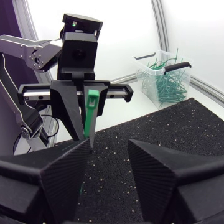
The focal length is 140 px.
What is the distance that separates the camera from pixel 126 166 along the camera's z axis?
359 millimetres

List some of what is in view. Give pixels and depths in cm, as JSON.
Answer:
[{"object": "black handle", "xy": [177, 66], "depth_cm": 41.8}]

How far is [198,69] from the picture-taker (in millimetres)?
583

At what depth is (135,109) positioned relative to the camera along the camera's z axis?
587 millimetres

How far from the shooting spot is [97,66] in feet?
2.543

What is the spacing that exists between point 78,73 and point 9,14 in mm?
2461

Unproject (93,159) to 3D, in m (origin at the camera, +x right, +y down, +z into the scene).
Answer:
(-0.054, 0.142, 0.403)

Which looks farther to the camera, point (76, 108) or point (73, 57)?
point (73, 57)

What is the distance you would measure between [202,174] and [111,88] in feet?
0.598

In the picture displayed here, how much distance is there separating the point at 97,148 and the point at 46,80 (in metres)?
0.504

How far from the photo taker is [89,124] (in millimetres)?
123

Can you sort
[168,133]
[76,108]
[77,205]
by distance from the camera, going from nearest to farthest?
[76,108]
[77,205]
[168,133]

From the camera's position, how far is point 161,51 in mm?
639

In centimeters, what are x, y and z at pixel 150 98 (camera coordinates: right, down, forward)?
(17.0, -5.8, 60.1)

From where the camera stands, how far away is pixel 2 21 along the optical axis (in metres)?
1.335

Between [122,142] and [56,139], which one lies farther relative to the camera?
[56,139]

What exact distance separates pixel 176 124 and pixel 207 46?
0.377 meters

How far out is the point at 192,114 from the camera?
0.450 m
